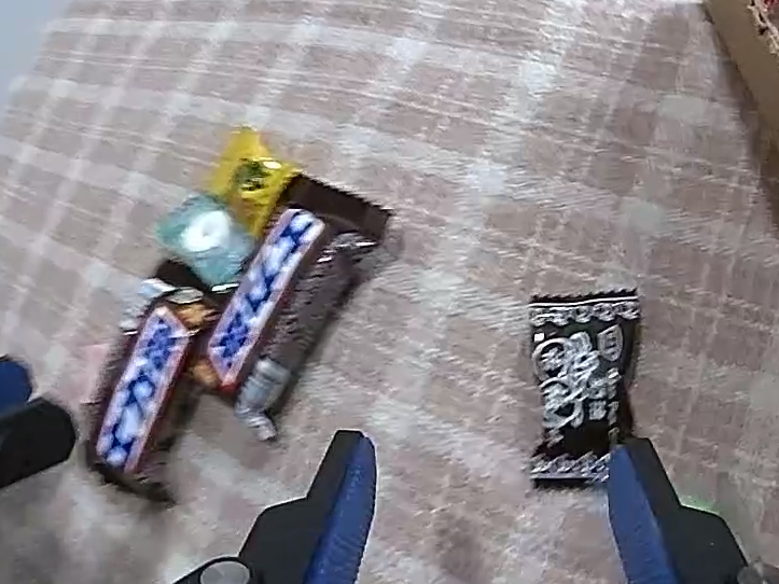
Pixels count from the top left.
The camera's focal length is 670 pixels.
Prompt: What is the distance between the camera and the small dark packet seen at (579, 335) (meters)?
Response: Approximately 0.17m.

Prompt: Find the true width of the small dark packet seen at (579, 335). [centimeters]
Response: I'd estimate 2cm.

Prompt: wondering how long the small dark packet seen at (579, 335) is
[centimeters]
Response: 5cm, roughly.

